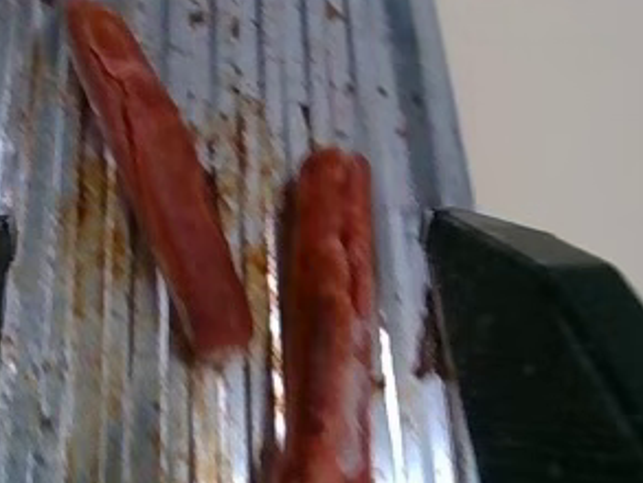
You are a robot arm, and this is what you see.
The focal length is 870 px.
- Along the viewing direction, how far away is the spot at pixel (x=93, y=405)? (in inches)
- The spot at pixel (x=93, y=405) sits about 6.7 in away.
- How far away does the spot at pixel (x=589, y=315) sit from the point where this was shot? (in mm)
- Somewhere near 73 mm.
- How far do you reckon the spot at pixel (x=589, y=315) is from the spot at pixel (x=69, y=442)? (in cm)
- The distance is about 12.2 cm.
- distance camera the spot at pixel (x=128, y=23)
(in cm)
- About 20.6 cm from the camera.
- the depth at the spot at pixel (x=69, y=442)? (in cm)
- Maybe 16.7 cm.
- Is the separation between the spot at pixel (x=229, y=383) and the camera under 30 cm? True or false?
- True
